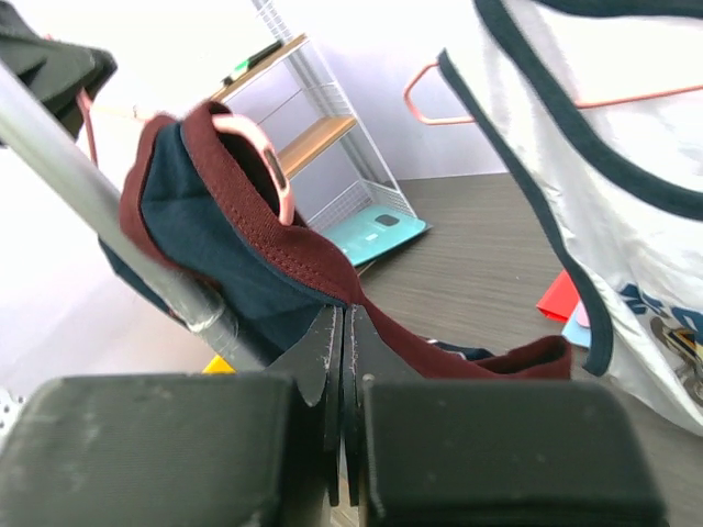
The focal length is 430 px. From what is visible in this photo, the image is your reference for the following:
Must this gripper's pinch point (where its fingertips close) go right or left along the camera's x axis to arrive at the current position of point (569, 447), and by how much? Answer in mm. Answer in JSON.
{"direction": "right", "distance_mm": 19}

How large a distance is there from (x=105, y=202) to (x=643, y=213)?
26.6cm

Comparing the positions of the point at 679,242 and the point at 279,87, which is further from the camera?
the point at 279,87

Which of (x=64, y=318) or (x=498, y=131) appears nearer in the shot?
(x=498, y=131)

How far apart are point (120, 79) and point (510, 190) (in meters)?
0.745

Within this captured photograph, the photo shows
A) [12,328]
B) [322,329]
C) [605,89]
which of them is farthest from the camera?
[12,328]

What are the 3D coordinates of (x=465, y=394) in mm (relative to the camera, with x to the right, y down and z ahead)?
(9, 10, 34)

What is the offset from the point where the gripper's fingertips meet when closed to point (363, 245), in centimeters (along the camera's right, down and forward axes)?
(2.3, -5.3, 70.8)

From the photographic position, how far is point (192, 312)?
0.706ft

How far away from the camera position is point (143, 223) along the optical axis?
0.177 meters

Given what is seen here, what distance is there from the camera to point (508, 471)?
30mm

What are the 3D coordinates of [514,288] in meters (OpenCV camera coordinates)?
(0.233, 0.036, 0.618)

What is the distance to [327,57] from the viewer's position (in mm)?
940

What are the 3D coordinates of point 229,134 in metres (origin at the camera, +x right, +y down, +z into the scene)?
(-0.042, -0.043, 0.144)

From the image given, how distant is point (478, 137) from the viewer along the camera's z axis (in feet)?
2.774

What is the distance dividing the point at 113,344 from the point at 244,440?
898 mm

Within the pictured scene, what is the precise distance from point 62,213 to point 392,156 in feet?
2.291

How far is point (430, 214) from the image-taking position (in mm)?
891

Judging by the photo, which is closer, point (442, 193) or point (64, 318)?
point (64, 318)

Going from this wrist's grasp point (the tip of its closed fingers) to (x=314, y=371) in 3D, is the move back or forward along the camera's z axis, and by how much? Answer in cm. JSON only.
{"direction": "back", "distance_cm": 6.2}

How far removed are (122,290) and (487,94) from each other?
2.541 feet

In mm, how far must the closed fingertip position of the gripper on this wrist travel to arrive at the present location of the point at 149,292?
116

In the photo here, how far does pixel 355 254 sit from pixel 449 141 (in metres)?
0.317

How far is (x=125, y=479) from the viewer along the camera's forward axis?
29mm

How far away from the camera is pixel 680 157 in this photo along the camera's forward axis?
204 mm

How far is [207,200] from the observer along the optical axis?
17.2cm

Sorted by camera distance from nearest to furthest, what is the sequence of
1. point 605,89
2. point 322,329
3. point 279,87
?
point 322,329, point 605,89, point 279,87
